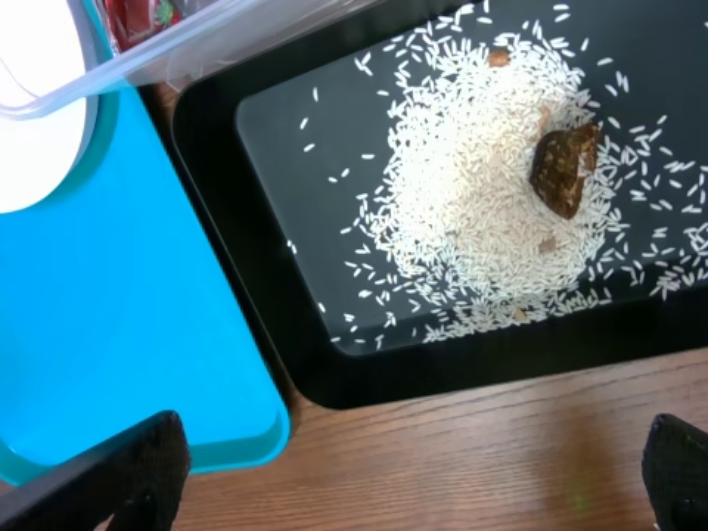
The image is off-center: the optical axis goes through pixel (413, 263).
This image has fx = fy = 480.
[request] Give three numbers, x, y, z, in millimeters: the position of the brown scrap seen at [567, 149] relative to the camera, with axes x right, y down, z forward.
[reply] (69, -51, 214)
